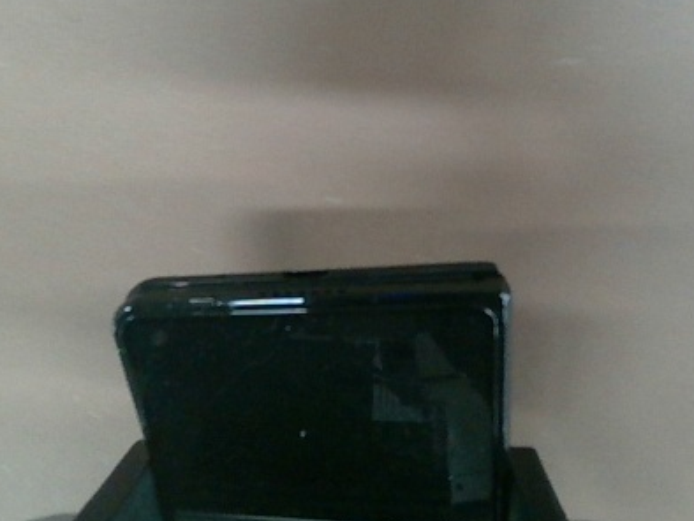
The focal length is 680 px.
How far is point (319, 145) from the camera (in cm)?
17.2
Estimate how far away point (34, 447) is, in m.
0.22
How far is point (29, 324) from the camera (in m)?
0.20
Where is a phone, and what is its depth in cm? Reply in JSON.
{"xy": [321, 409], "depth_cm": 12.9}
